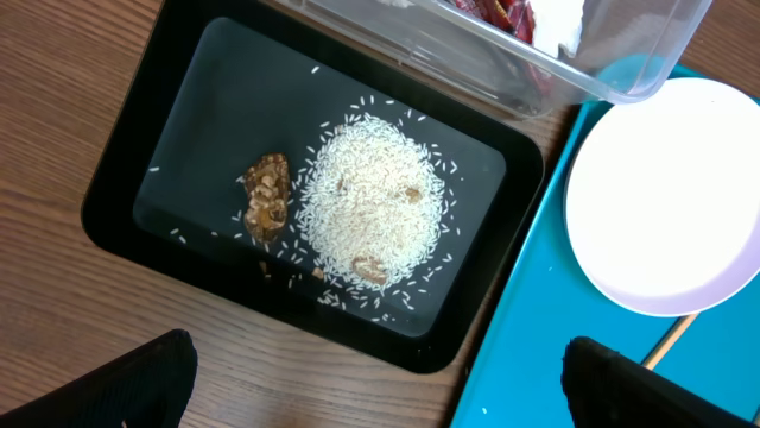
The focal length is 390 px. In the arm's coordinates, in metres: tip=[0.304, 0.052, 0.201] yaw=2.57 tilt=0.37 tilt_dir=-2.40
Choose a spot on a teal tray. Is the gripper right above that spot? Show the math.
Teal tray: pixel (552, 309)
Spot straight below the gripper: (353, 232)
Gap right in the image ≈ 0.167 m
Gap up in the image ≈ -0.066 m
Image right, in the arm's axes = (cos(yaw), sin(yaw)) = (cos(2.57), sin(2.57)) = (-0.841, 0.541)
Image up, in the arm's axes = (-sin(yaw), cos(yaw)) = (-0.541, -0.841)
Move = gap right × image right + gap up × image up = 0.167 × (-0.841, 0.541) + (-0.066) × (-0.541, -0.841) = (-0.105, 0.146) m
New position = tip + move = (0.304, 0.052) + (-0.105, 0.146) = (0.199, 0.198) m
Distance to move = √((-0.105)² + 0.146²) = 0.180 m
Lined up (within 0.02 m)? 0.180 ≥ 0.02, so no
